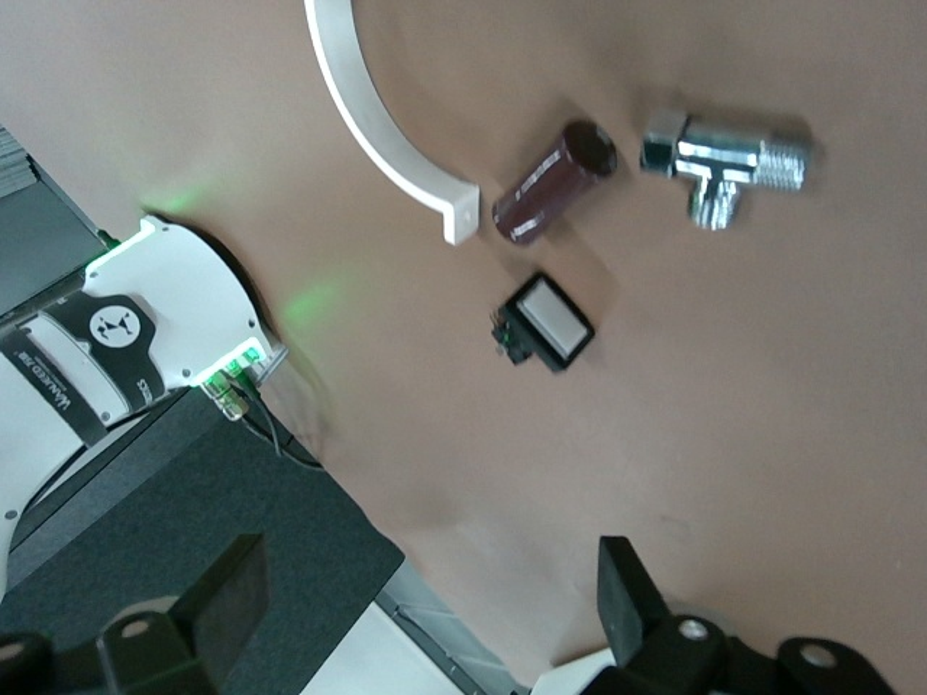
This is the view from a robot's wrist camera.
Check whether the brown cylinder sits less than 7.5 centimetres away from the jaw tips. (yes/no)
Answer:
no
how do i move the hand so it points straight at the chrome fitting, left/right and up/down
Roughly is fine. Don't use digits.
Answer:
right ten centimetres, then up thirteen centimetres
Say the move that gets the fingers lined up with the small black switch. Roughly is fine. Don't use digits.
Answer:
right five centimetres, then up six centimetres
